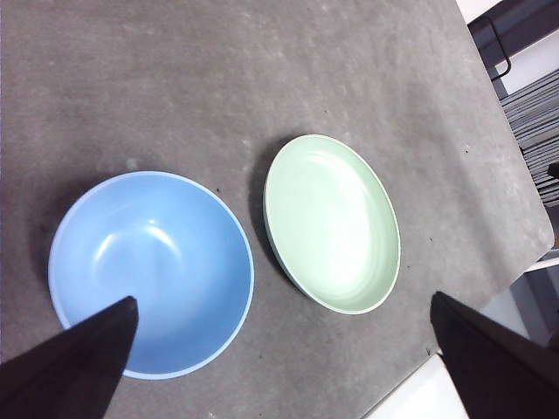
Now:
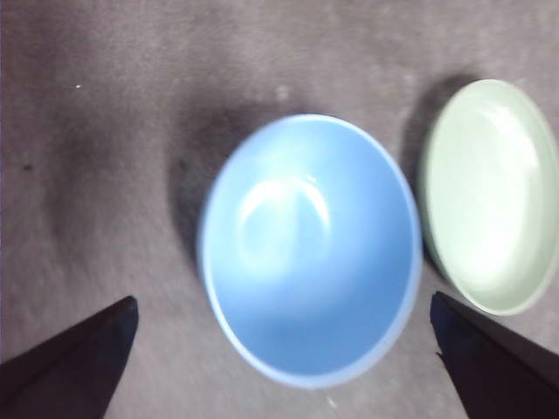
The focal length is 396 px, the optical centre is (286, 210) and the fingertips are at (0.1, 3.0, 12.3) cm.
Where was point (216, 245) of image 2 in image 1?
[68, 285]
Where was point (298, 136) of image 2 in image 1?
[134, 190]
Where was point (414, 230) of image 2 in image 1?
[249, 253]
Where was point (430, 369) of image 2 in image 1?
[306, 375]
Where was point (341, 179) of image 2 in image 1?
[184, 221]
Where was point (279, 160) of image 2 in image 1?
[122, 212]
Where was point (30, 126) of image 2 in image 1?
out of view
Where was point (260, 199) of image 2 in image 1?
[111, 246]
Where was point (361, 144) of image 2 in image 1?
[192, 191]
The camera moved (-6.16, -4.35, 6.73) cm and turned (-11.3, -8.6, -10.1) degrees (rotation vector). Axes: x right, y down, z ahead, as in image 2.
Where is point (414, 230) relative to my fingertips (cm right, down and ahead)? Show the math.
In image 1: (249, 253)
Lens distortion: small
With the camera's turn undone = (249, 253) rotated by (11.3, 8.6, 10.1) degrees = (308, 173)
Parallax in x = 308 - 414 = -106 px
Pixels from centre = 308 - 286 = 22 px
Depth = (focal length * move right - pixels from centre * move ahead) / parallax = (396 * (-6.16) - 22 * 6.73) / (-106) = (-2439.36 - 148.06) / (-106) = -2587.42 / (-106) = 24.4 cm
Right of the camera = (x - centre x) * depth / focal length = (414 - 286) * 24.4 / 396 = 7.9 cm
Down from the camera = (y - centre y) * depth / focal length = (230 - 210) * 24.4 / 396 = 1.2 cm
From the fingertips = (right, down, depth) - fingertips = (7.9, 1.2, 24.4) - (0.1, 3.0, 12.3) = (7.8, -1.8, 12.1) cm
Between the fingers? no
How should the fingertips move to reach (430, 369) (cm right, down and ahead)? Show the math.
In image 1: (306, 375)
Lens distortion: small
With the camera's turn undone = (306, 375) rotated by (11.3, 8.6, 10.1) degrees = (342, 297)
Parallax in x = 342 - 430 = -88 px
Pixels from centre = 342 - 286 = 56 px
Depth = (focal length * move right - pixels from centre * move ahead) / parallax = (396 * (-6.16) - 56 * 6.73) / (-88) = (-2439.36 - 376.88) / (-88) = -2816.24 / (-88) = 32.0 cm
Right of the camera = (x - centre x) * depth / focal length = (430 - 286) * 32.0 / 396 = 11.6 cm
Down from the camera = (y - centre y) * depth / focal length = (369 - 210) * 32.0 / 396 = 12.8 cm
From the fingertips = (right, down, depth) - fingertips = (11.6, 12.8, 32.0) - (0.1, 3.0, 12.3) = (11.5, 9.8, 19.7) cm
Between the fingers? no
